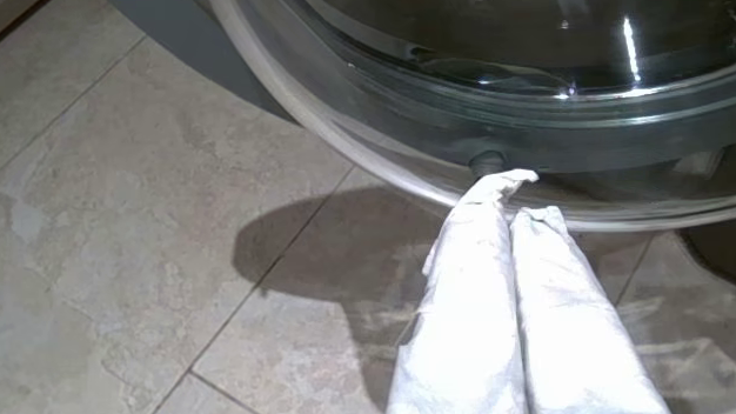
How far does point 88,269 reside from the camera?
2.873 ft

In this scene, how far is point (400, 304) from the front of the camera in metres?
0.819

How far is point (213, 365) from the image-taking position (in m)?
0.813

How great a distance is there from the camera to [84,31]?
1.048 metres

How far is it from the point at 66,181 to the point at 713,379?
0.762 metres

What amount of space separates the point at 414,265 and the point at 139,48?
0.465 metres

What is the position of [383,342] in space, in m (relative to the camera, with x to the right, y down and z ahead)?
(0.019, 0.144, 0.804)

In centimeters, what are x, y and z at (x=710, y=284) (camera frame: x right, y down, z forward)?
(38.9, 8.6, 83.1)

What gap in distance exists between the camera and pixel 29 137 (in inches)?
38.22

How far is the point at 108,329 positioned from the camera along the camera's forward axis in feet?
2.757

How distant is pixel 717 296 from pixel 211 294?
0.562 meters

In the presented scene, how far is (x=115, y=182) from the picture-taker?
92.7cm

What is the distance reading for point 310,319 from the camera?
827 mm

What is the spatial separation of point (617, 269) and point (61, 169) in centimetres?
65.8

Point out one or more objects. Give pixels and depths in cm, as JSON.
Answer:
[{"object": "pale tiled floor", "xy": [38, 326], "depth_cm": 84.9}]
